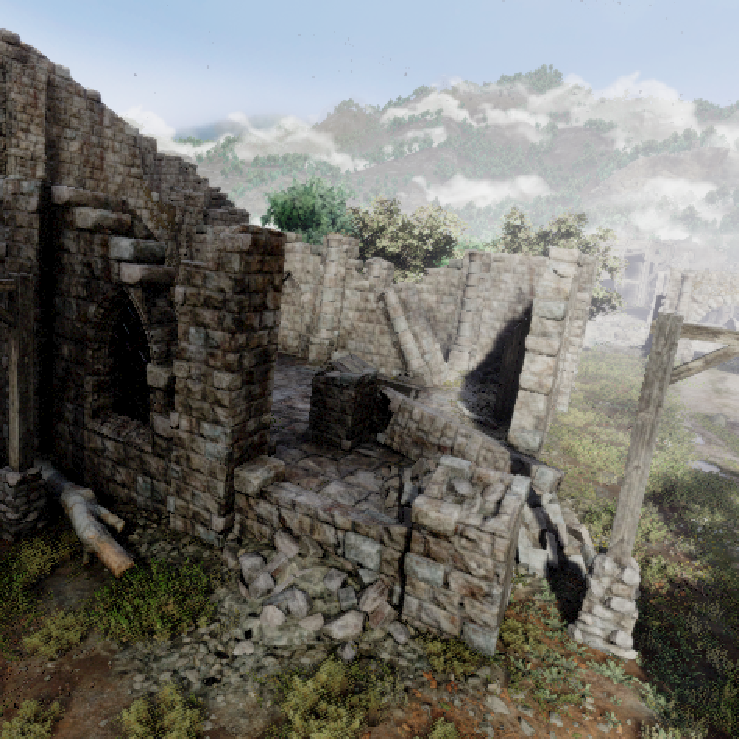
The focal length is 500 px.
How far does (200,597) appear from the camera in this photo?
7282mm

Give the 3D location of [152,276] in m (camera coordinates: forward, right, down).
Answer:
(9.36, -4.31, -1.84)

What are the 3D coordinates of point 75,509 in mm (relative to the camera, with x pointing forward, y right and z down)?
(8943, -5486, 2577)

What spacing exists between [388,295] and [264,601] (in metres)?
16.2

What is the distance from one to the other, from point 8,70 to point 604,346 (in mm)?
38439

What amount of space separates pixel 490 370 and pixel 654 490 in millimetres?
10798

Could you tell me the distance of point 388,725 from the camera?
600 cm

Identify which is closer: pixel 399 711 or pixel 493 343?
pixel 399 711

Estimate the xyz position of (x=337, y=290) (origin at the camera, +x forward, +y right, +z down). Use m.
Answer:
(23.10, -1.58, -3.74)

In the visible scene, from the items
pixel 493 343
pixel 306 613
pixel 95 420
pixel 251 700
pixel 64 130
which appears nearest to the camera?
pixel 251 700

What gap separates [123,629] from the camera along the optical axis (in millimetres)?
6638

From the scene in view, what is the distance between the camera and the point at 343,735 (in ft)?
19.0

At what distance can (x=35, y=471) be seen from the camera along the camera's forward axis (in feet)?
28.8

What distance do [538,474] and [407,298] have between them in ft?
39.1

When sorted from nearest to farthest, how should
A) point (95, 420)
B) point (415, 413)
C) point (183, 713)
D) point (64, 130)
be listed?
point (183, 713)
point (95, 420)
point (415, 413)
point (64, 130)

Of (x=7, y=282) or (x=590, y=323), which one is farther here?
(x=590, y=323)

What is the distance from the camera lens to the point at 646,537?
11.2m

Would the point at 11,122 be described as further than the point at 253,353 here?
Yes

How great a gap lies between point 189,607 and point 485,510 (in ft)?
14.7

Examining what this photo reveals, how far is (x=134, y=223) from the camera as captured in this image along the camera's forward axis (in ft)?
40.0

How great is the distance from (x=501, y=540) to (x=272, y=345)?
5.00 m

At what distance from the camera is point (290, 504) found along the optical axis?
8570 mm

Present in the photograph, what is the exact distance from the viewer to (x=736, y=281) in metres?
33.5
